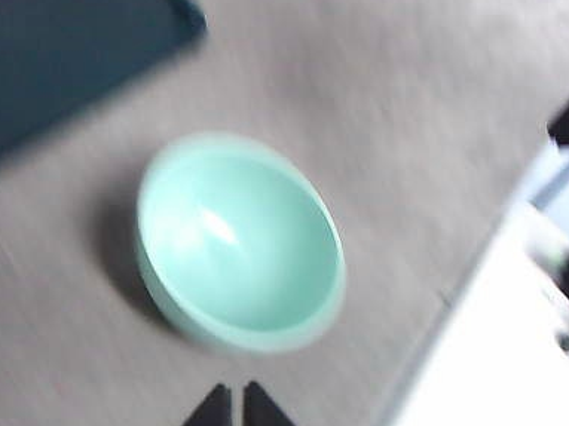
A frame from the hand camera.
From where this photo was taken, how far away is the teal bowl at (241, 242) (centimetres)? 42.2 cm
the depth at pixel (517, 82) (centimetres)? 69.5 cm
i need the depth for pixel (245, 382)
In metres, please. 0.386 m
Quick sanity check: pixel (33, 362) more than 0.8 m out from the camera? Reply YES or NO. NO
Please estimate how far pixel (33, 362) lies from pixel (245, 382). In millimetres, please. 120 mm
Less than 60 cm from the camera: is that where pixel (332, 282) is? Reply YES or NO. YES
